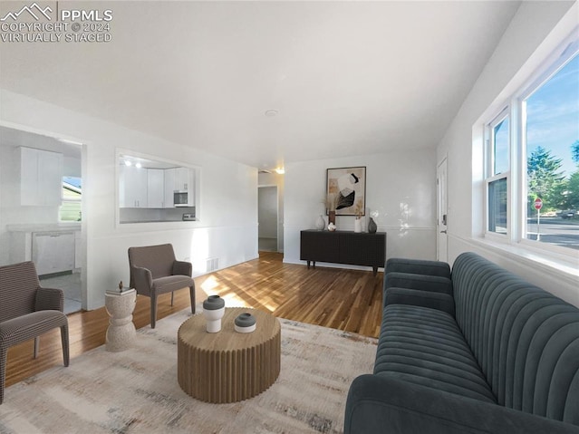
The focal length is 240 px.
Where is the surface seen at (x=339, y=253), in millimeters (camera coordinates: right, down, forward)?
(1039, 756, 5061)

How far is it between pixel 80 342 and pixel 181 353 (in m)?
1.47

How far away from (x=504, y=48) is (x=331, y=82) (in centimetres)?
125

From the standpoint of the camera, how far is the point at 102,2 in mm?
1413

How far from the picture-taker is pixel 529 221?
1.65 metres

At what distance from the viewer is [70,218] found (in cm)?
520

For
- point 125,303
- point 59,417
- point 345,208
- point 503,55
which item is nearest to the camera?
point 59,417

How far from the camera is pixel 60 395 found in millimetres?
1596

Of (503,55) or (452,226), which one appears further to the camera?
(452,226)

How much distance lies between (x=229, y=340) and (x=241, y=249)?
451 centimetres

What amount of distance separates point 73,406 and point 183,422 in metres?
0.74

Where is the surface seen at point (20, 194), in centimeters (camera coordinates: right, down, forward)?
(-479, -40, 429)

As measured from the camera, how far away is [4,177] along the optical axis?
4.15 meters

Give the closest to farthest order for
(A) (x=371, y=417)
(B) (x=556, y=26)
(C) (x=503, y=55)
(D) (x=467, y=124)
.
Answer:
(A) (x=371, y=417)
(B) (x=556, y=26)
(C) (x=503, y=55)
(D) (x=467, y=124)

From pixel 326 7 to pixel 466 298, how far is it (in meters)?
2.02

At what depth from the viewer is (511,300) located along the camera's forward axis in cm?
107

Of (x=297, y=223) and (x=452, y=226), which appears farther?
(x=297, y=223)

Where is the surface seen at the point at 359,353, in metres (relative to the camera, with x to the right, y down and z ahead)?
(0.60, 1.18, 2.10)

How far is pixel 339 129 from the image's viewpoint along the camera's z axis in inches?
141

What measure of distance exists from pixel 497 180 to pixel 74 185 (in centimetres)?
738

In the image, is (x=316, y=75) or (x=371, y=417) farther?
(x=316, y=75)

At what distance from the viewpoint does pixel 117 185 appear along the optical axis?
3.42 m

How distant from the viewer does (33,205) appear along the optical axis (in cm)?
444
